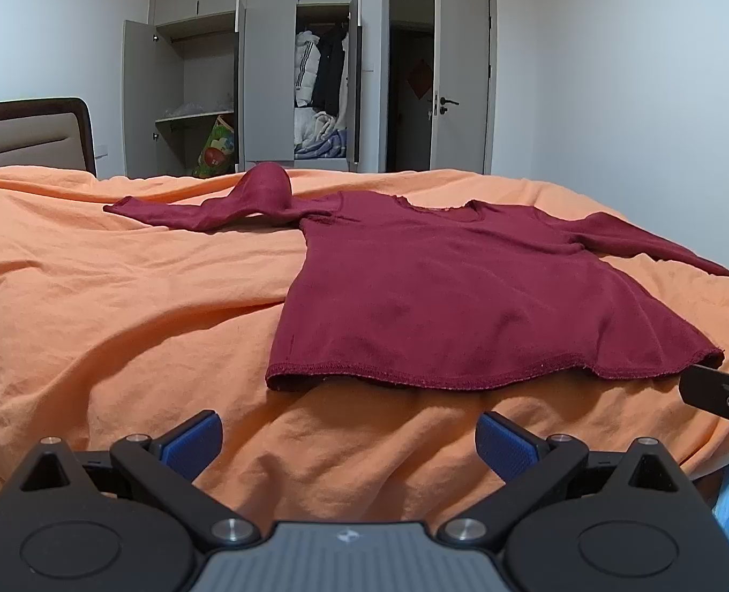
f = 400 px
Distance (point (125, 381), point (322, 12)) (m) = 3.3
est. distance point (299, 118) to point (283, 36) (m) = 0.7
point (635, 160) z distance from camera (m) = 1.6
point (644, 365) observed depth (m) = 0.2
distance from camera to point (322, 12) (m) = 2.5
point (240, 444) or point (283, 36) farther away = point (283, 36)
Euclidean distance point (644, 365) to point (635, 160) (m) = 2.0
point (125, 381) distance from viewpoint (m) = 0.2
